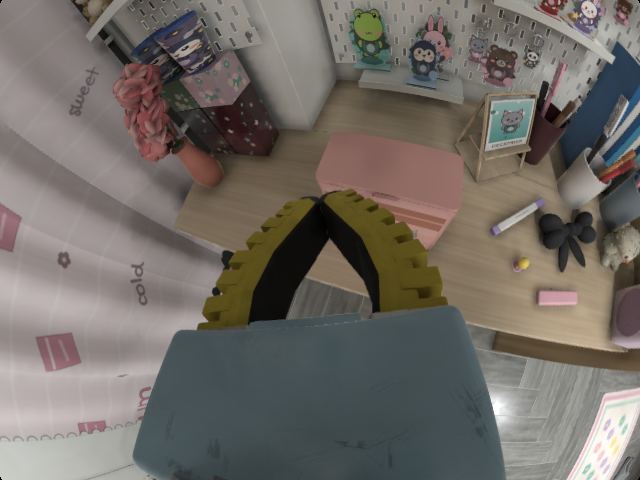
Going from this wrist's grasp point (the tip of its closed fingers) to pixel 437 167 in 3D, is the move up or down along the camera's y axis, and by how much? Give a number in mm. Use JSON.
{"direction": "up", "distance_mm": 60}

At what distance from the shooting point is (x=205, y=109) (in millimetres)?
334

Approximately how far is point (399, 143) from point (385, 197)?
0.223 feet

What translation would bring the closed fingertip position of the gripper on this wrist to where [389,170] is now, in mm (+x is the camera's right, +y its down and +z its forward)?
(66, -56, 86)

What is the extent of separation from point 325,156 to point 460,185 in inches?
5.66

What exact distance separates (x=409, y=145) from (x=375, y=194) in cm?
7.1

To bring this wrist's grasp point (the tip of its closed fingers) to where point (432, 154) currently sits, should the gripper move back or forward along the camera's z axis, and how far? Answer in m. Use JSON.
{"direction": "forward", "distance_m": 0.081}

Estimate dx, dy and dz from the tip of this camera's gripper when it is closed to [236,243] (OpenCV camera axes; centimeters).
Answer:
(-14.7, 1.9, 25.7)

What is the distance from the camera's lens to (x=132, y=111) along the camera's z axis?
9.42 inches

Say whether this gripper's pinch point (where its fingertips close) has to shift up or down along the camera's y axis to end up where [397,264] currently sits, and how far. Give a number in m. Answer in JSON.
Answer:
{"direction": "down", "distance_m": 0.021}

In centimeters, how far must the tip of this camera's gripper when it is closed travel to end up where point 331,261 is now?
21.5

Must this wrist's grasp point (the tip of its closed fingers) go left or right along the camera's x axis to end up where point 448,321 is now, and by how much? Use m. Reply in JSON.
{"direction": "right", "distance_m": 0.024}

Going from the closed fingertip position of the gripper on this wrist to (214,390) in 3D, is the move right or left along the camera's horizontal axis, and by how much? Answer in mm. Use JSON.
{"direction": "left", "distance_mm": 26}

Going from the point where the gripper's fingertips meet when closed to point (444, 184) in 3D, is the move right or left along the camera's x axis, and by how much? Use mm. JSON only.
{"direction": "right", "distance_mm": 118}

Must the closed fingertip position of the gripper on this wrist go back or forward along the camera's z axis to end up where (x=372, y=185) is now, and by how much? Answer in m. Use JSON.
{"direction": "forward", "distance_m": 0.085}

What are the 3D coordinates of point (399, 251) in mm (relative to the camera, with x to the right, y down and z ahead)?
(27, 4, 79)

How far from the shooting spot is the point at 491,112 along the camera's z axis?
235 millimetres

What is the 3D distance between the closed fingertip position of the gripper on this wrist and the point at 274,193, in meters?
0.292

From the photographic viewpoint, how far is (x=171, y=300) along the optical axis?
0.530 metres

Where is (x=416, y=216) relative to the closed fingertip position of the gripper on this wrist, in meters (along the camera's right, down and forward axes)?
(0.099, -0.011, 0.098)
